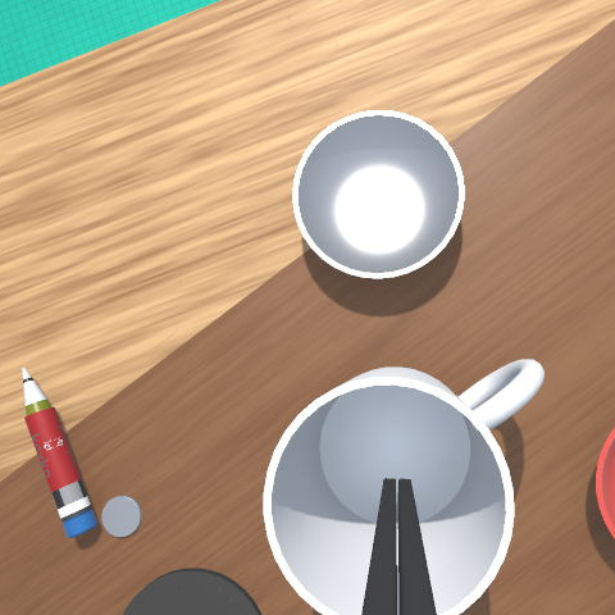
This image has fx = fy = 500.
Query: From the tips of the fingers, how far forward along the approach axis is the mug, in mm?
Result: 104 millimeters
Query: need to line the fingers up with the coin at pixel <121, 515>, which way, left or right?
Result: Left
Query: Robot, is the marker under 100 millimeters from your finger tips?
Result: No
Query: Tell me how far into the scene the coin at pixel <121, 515> sits, measured from the camera. Report lengths in mm.
Result: 284 millimeters
